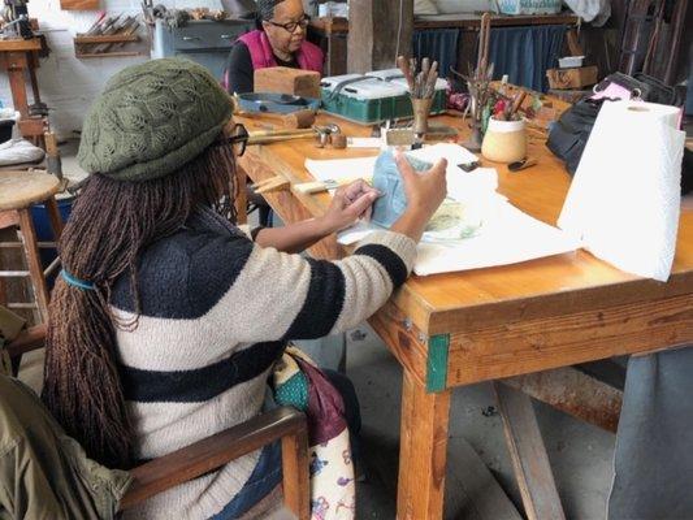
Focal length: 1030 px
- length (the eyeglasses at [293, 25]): 15 cm
